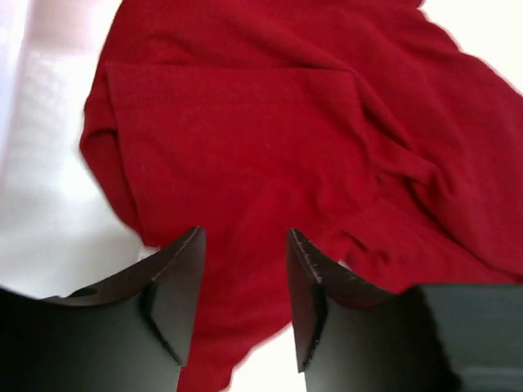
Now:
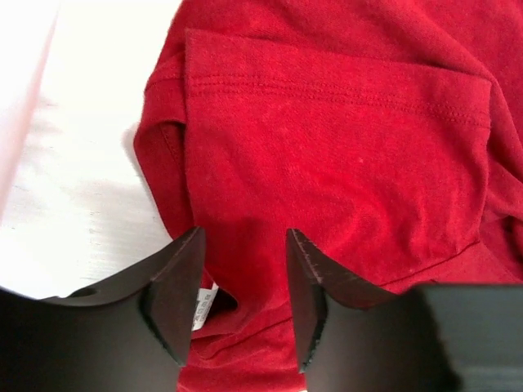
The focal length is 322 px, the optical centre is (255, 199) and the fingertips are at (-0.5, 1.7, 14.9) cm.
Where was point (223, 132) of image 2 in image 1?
[149, 135]
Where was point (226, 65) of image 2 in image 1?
[142, 86]
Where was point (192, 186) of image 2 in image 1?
[130, 177]
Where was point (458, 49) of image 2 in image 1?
[320, 53]
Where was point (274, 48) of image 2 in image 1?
[178, 70]
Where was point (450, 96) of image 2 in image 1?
[324, 88]
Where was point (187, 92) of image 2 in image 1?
[114, 108]
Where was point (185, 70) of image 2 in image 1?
[110, 93]
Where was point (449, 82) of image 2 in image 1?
[320, 78]
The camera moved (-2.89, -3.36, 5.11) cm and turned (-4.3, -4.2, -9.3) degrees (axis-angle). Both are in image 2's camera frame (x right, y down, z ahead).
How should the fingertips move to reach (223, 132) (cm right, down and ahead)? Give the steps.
Match in image 1: (149, 135)
Lens distortion: small
Corrected for the turn = (149, 135) rotated by (4.3, 4.2, 9.3) degrees = (186, 97)
Shift in x = 186 − 223 = -37 px
Pixels from centre = 186 − 255 = -69 px
Depth = (focal length × move right − pixels from centre × move ahead) ÷ shift = (322 × (-2.89) − (-69) × 5.11) ÷ (-37) = (-930.58 − (-352.59)) ÷ (-37) = -577.99 ÷ (-37) = 15.6 cm
Right of the camera = (x − centre x) × depth ÷ focal length = (223 − 255) × 15.6 ÷ 322 = -1.6 cm
Down from the camera = (y − centre y) × depth ÷ focal length = (132 − 199) × 15.6 ÷ 322 = -3.2 cm
From the fingertips = (right, down, depth) − fingertips = (-1.6, -3.2, 15.6) − (-0.5, 1.7, 14.9) = (-1.1, -4.9, 0.7) cm
Between the fingers? no
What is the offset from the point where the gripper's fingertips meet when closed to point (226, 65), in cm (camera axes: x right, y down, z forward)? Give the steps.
Match in image 1: (142, 86)
Lens distortion: small
Corrected for the turn = (142, 86) rotated by (4.3, 4.2, 9.3) degrees = (186, 46)
Shift in x = 186 − 226 = -40 px
Pixels from centre = 186 − 255 = -69 px
Depth = (focal length × move right − pixels from centre × move ahead) ÷ shift = (322 × (-2.89) − (-69) × 5.11) ÷ (-40) = (-930.58 − (-352.59)) ÷ (-40) = -577.99 ÷ (-40) = 14.4 cm
Right of the camera = (x − centre x) × depth ÷ focal length = (226 − 255) × 14.4 ÷ 322 = -1.3 cm
Down from the camera = (y − centre y) × depth ÷ focal length = (65 − 199) × 14.4 ÷ 322 = -6.0 cm
From the fingertips = (right, down, depth) − fingertips = (-1.3, -6.0, 14.4) − (-0.5, 1.7, 14.9) = (-0.8, -7.7, -0.5) cm
Between the fingers? no
